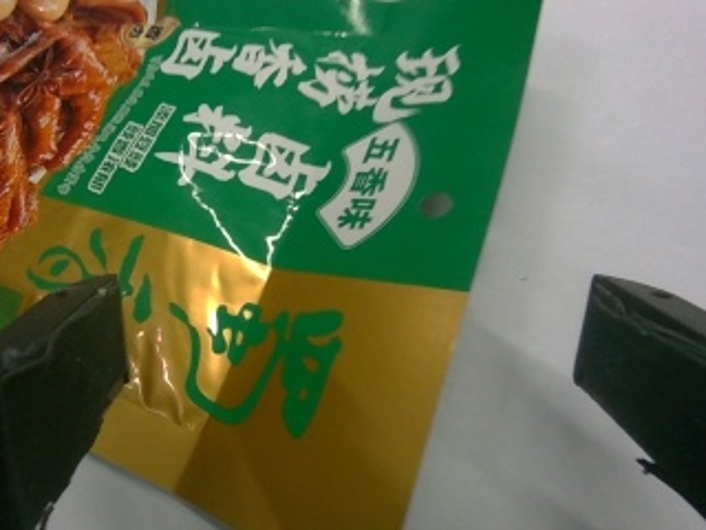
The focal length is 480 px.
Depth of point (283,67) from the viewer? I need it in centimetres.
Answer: 15 cm
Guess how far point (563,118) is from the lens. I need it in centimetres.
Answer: 15 cm
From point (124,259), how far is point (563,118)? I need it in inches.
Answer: 5 in
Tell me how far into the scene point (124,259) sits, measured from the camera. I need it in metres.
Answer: 0.13 m
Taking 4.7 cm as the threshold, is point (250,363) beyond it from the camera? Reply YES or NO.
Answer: YES
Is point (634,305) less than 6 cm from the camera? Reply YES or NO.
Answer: NO
